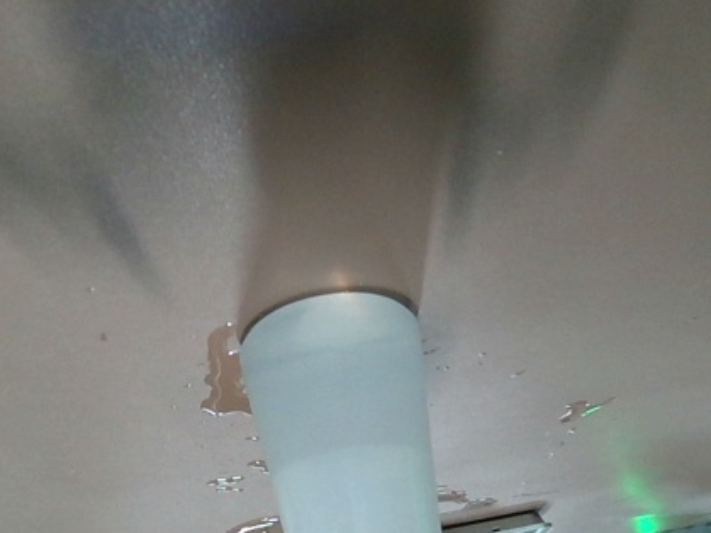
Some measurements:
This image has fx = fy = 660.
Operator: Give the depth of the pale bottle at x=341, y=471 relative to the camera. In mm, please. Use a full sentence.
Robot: As far as I can tell, the pale bottle at x=341, y=471 is 205mm from the camera.
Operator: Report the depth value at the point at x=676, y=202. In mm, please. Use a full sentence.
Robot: In this image, the depth of the point at x=676, y=202 is roughly 225mm.
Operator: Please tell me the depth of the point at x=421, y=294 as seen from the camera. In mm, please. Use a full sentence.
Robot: Measured from the camera, the point at x=421, y=294 is 247mm away.
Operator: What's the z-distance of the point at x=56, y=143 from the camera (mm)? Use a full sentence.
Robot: The camera is separated from the point at x=56, y=143 by 152mm.
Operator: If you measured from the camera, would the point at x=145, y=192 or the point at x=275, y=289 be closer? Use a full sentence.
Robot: The point at x=145, y=192 and the point at x=275, y=289 differ in depth, and the closer of them is the point at x=145, y=192.
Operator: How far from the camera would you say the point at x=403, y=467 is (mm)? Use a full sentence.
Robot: From the lens, the point at x=403, y=467 is about 208mm away.
